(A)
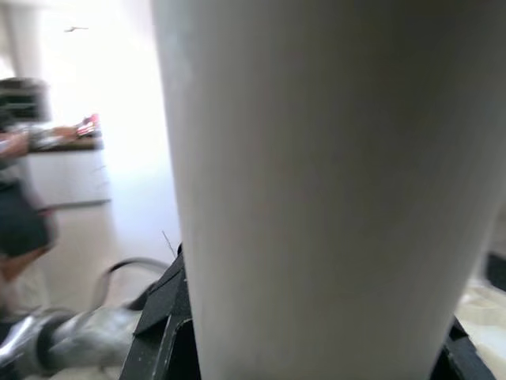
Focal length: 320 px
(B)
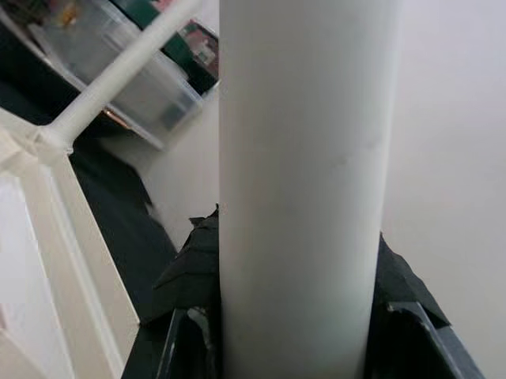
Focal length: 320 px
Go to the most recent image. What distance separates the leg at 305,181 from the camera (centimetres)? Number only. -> 5.4
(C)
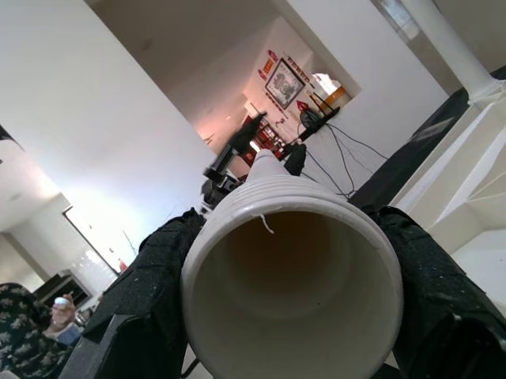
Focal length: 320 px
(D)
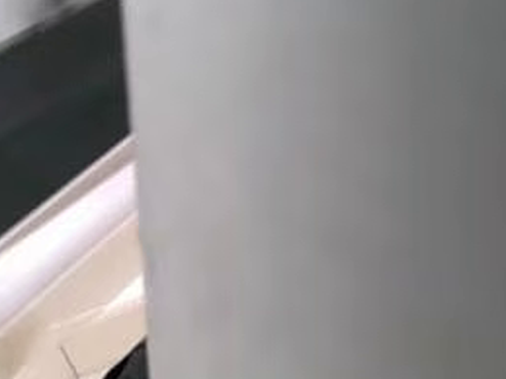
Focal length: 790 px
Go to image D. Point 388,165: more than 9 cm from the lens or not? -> no
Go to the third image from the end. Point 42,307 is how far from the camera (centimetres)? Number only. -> 28.3
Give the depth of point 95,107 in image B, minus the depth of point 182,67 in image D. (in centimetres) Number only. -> 40.7
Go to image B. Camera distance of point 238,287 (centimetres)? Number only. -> 5.9
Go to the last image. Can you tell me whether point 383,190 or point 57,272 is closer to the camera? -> point 383,190
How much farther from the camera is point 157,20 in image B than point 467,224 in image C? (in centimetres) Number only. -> 16.3
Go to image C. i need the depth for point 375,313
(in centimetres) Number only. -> 7.2
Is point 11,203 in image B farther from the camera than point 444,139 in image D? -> yes
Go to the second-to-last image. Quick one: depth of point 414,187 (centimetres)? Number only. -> 43.8
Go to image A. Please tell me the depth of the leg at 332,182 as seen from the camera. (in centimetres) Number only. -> 4.3
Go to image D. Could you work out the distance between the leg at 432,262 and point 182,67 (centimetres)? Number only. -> 2.0
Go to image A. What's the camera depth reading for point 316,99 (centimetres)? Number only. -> 3.9
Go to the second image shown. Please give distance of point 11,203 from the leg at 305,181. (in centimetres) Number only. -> 40.8
